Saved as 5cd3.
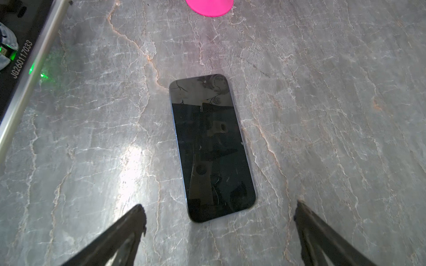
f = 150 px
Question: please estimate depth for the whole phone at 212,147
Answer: Depth: 17.0 cm.

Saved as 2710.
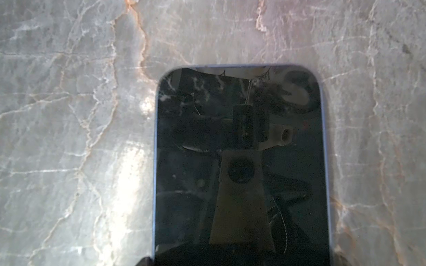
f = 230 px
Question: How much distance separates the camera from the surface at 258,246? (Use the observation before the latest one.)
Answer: It's 15.0 cm away.

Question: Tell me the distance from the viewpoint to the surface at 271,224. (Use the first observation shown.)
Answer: 15.7 cm from the camera.

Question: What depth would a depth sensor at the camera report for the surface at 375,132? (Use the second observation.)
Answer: About 10.0 cm from the camera.

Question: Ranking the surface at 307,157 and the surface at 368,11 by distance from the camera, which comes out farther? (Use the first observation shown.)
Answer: The surface at 368,11 is farther.

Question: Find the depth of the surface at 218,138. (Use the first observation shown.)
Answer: Maybe 17.4 cm.

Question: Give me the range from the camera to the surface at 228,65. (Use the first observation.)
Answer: Its depth is about 20.4 cm.

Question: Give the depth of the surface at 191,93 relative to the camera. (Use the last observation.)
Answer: Looks like 10.8 cm.

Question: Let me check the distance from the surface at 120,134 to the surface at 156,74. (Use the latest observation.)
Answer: Looks like 3.1 cm.

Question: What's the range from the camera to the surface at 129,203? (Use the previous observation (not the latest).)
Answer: I'd say 14.8 cm.

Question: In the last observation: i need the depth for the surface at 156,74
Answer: The camera is 11.6 cm from the surface at 156,74.

